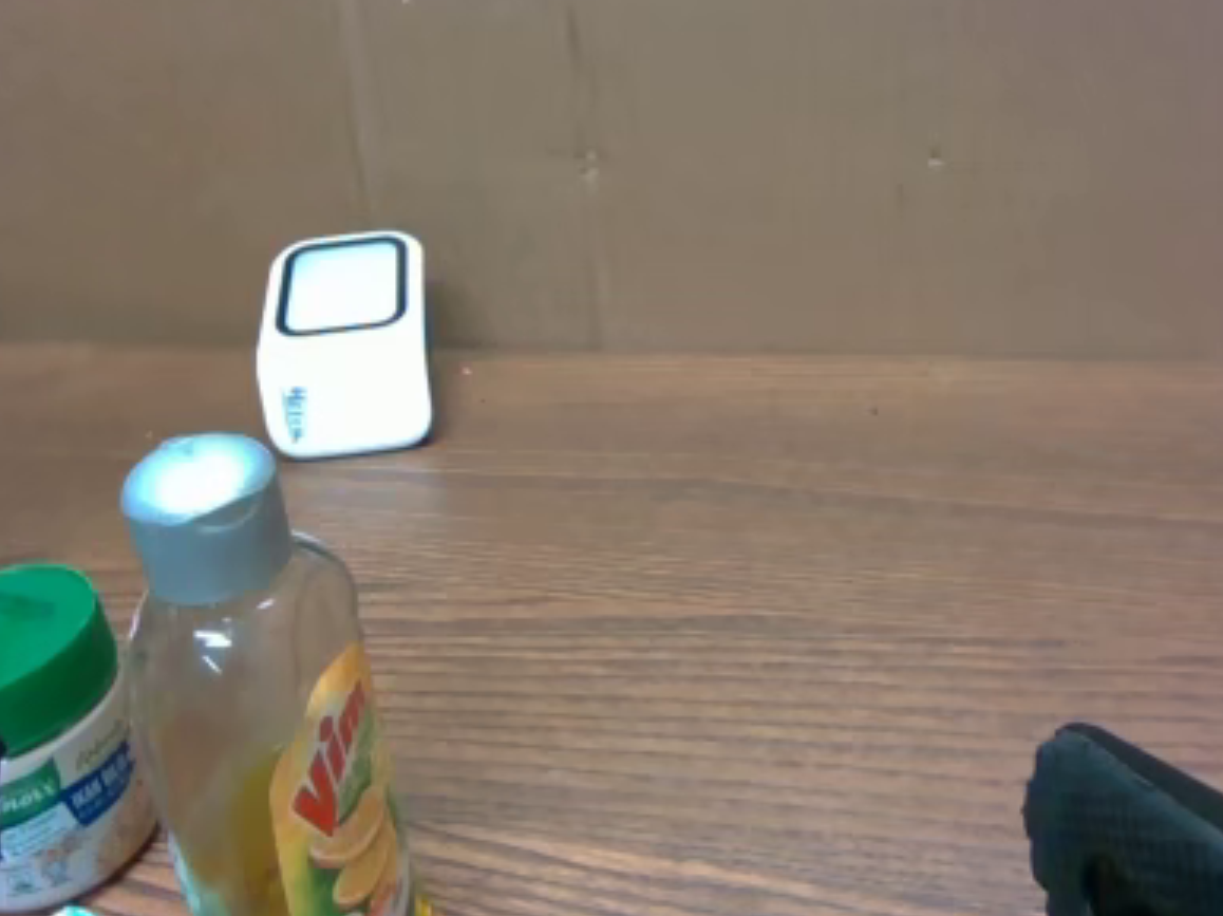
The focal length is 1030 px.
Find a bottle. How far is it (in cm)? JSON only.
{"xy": [264, 752], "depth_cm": 21.6}
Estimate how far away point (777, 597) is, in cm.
41.0
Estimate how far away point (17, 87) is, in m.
0.708
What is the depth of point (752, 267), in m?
0.608
